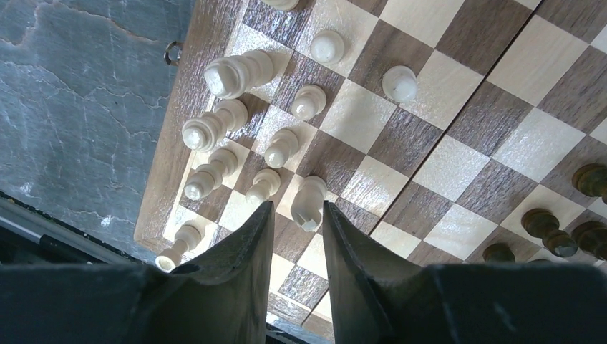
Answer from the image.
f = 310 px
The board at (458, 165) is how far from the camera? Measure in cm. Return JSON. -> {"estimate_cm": 16.5}
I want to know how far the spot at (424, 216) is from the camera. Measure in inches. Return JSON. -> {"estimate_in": 7.1}
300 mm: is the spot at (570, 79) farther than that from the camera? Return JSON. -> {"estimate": false}
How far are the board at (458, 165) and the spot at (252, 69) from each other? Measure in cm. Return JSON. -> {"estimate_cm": 11.8}
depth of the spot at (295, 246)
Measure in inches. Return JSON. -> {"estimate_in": 8.1}
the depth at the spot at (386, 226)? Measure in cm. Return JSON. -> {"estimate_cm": 18.7}
